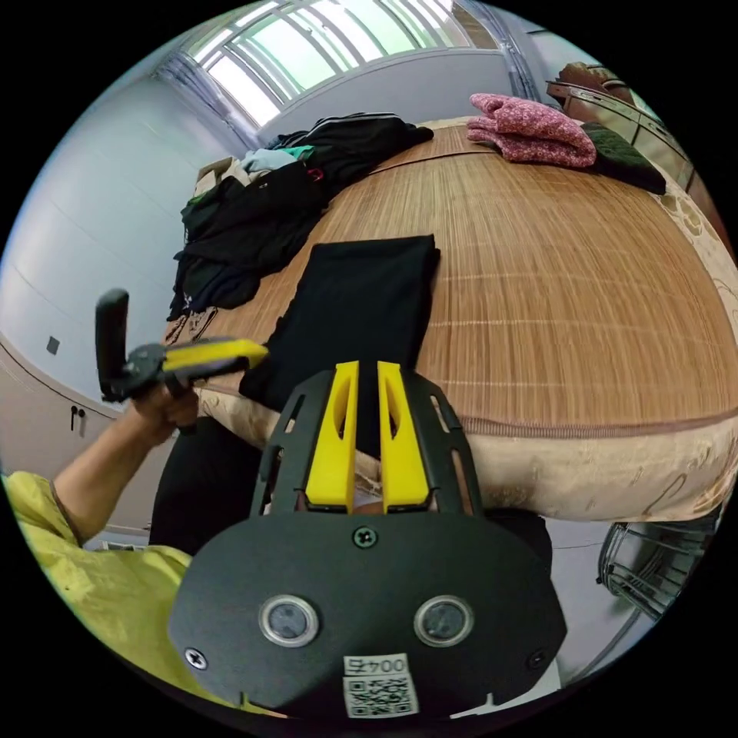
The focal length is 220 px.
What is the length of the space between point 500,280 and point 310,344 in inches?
10.48

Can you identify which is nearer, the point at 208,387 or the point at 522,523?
the point at 522,523

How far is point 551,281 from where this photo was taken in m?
0.198

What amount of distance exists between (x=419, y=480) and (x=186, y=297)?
110.4 centimetres

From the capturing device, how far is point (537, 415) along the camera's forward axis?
0.532ft

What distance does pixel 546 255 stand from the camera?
212 mm

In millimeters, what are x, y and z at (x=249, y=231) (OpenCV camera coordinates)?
(-357, -426, 489)

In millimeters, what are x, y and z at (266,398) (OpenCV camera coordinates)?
(-151, 32, 288)

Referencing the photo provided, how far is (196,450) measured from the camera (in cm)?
35.9

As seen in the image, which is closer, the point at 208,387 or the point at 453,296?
the point at 453,296

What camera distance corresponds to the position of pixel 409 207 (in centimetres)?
38.2

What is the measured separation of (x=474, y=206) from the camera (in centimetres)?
30.4

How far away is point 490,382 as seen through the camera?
19.6 cm

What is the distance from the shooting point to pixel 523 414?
0.170 m

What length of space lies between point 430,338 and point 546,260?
20.8cm

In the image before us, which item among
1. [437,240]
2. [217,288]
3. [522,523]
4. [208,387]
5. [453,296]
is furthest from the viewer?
[217,288]

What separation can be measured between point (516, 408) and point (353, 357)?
183 mm

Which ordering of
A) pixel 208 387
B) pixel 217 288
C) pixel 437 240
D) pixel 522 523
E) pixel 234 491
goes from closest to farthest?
pixel 522 523 < pixel 437 240 < pixel 234 491 < pixel 208 387 < pixel 217 288

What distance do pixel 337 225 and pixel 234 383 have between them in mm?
451

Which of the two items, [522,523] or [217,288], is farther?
[217,288]

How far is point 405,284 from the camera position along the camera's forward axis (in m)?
0.250

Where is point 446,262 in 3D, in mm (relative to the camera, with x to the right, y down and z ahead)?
(111, -167, 281)

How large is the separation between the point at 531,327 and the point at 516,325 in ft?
0.059
